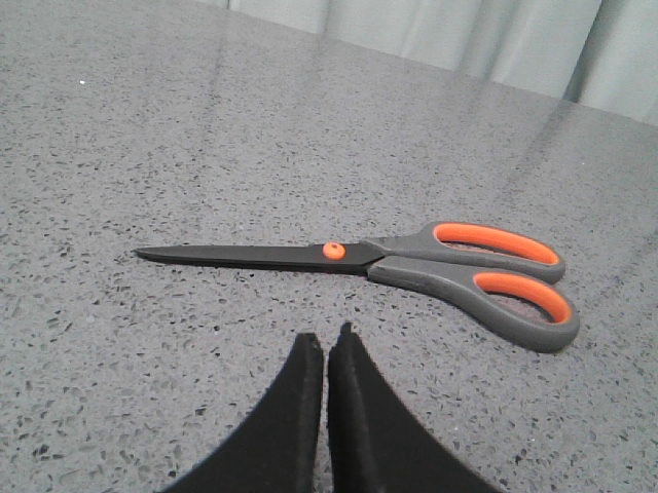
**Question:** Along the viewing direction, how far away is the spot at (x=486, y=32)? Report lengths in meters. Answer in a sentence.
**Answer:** The spot at (x=486, y=32) is at a depth of 0.574 meters.

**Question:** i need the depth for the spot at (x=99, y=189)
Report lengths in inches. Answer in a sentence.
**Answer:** The range from the camera to the spot at (x=99, y=189) is 9.0 inches.

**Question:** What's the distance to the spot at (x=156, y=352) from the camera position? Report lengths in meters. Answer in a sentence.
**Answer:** From the lens, the spot at (x=156, y=352) is about 0.164 meters away.

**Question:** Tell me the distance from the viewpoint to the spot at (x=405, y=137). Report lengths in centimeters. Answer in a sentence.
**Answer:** The spot at (x=405, y=137) sits 38.2 centimeters from the camera.

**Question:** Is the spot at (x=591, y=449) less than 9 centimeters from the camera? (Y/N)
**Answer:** N

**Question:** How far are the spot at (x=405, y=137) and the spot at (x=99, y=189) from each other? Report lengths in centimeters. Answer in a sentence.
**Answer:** The distance from the spot at (x=405, y=137) to the spot at (x=99, y=189) is 22.8 centimeters.

